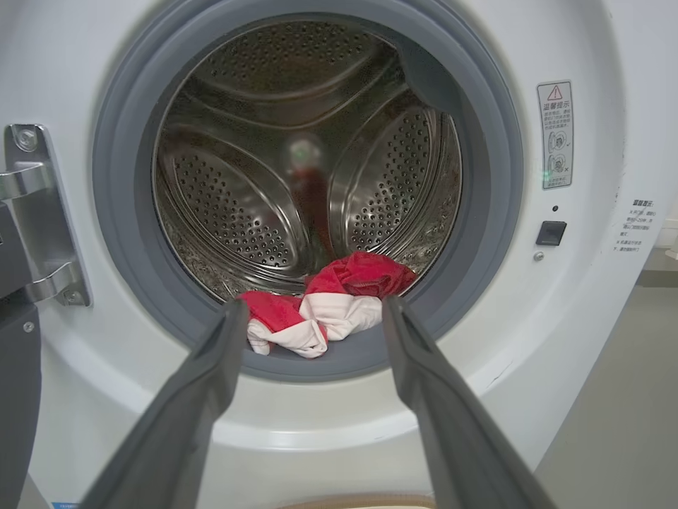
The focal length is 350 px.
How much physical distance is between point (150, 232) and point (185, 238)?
34.4 centimetres

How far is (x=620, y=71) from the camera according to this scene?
242mm

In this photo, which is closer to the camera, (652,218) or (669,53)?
(669,53)

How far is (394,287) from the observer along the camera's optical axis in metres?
0.407

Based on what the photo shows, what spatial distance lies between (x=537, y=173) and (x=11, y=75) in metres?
0.382

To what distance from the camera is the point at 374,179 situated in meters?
0.641

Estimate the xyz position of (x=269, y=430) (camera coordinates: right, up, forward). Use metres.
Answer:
(-0.075, -0.191, 0.359)

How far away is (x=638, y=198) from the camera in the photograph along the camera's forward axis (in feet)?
0.929

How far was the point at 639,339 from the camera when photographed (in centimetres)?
100.9

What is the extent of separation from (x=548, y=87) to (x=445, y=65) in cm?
8.2

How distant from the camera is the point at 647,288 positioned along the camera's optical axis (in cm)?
133.2

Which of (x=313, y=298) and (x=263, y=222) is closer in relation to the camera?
(x=313, y=298)

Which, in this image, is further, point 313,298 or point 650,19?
point 313,298

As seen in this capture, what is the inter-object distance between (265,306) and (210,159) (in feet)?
1.174

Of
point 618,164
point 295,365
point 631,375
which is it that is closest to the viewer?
point 618,164

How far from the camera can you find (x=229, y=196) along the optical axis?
2.072 ft

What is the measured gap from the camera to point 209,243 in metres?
0.656

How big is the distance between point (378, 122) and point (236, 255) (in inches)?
14.20

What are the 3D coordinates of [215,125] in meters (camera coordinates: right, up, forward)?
(-0.206, 0.215, 0.575)

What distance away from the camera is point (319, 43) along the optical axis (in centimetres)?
55.0

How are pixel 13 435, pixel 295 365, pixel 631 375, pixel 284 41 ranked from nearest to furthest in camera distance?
pixel 13 435
pixel 295 365
pixel 284 41
pixel 631 375

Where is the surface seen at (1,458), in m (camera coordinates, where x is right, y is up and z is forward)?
(-0.223, -0.134, 0.200)

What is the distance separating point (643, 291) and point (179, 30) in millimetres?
1693
